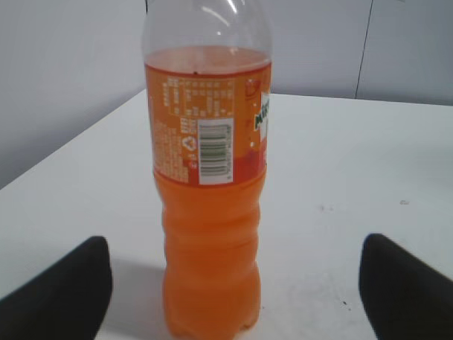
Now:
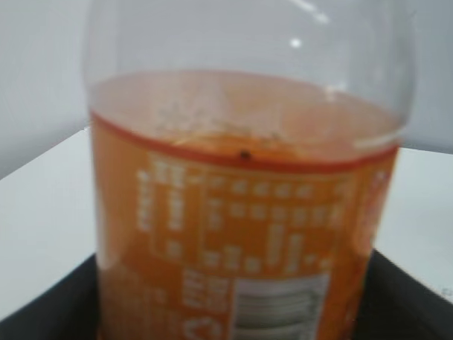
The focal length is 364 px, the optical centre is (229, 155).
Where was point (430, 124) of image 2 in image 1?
[422, 83]
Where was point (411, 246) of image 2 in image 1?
[382, 176]
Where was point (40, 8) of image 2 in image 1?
out of view
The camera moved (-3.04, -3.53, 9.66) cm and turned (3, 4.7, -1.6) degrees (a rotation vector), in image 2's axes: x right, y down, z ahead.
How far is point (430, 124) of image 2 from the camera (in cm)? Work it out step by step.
In image 1: (422, 83)
Lens distortion: small
Without the rotation = (422, 83) rotated by (-3, -4.7, 1.6) degrees = (385, 110)
Shift in x = 385 - 430 = -45 px
Pixels from centre = 385 - 229 = 156 px
Depth = (focal length * move right - pixels from centre * move ahead) / shift = (364 * (-3.04) - 156 * 9.66) / (-45) = (-1106.56 - 1506.96) / (-45) = -2613.52 / (-45) = 58.1 cm
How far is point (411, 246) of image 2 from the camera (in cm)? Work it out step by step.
In image 1: (382, 176)
Lens distortion: small
Without the rotation = (382, 176) rotated by (-3, -4.7, 1.6) degrees = (348, 198)
Shift in x = 348 - 411 = -63 px
Pixels from centre = 348 - 229 = 119 px
Depth = (focal length * move right - pixels from centre * move ahead) / shift = (364 * (-3.04) - 119 * 9.66) / (-63) = (-1106.56 - 1149.54) / (-63) = -2256.1 / (-63) = 35.8 cm
